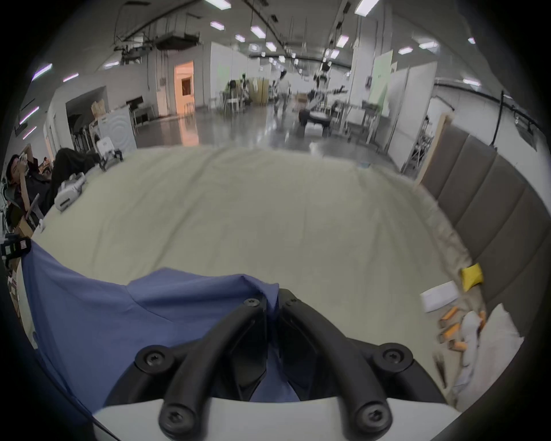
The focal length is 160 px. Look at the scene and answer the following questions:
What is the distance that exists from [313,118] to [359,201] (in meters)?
3.306

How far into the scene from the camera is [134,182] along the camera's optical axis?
16.98 inches

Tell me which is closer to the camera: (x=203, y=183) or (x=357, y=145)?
(x=203, y=183)

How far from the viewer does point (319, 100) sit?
2.808 m

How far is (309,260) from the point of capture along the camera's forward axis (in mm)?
279

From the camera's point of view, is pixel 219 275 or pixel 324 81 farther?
pixel 324 81

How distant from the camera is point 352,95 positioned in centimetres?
354.4

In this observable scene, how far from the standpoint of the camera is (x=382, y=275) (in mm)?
255

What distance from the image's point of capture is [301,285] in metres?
0.244

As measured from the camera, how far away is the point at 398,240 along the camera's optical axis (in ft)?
1.039

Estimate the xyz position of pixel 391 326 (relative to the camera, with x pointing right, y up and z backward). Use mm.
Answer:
(189, -173, -186)

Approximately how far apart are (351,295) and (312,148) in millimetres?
2333

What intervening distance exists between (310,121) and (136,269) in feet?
12.008

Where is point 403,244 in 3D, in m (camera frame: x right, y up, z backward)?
(0.305, -0.057, -0.308)

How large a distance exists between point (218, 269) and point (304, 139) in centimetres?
271.3

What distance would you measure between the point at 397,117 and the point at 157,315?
11.376 feet

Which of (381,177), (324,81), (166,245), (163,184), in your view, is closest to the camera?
(166,245)

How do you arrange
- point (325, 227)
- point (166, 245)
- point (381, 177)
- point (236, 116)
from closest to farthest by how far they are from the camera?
point (166, 245) → point (325, 227) → point (381, 177) → point (236, 116)

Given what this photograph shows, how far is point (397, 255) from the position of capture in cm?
28.8

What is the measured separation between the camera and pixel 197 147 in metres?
0.650

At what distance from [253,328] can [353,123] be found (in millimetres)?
5242

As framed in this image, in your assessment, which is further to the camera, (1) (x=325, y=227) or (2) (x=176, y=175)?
(2) (x=176, y=175)

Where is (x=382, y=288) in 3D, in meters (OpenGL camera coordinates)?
(0.192, -0.122, -0.237)
